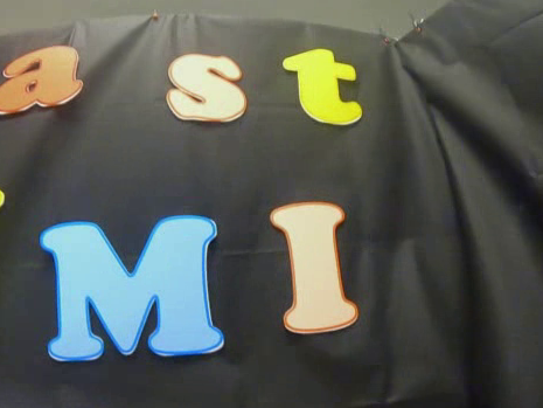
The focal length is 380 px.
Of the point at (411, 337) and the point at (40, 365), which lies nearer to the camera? The point at (40, 365) is the nearer one.
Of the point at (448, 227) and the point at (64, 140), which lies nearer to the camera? The point at (64, 140) is the nearer one.
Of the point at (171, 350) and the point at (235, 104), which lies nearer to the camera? The point at (171, 350) is the nearer one.
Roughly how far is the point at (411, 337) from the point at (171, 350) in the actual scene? Looks like 51 centimetres.
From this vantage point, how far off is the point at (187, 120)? Somewhere near 79 centimetres.
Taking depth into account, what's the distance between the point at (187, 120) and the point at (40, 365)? Best guess: 65 centimetres.
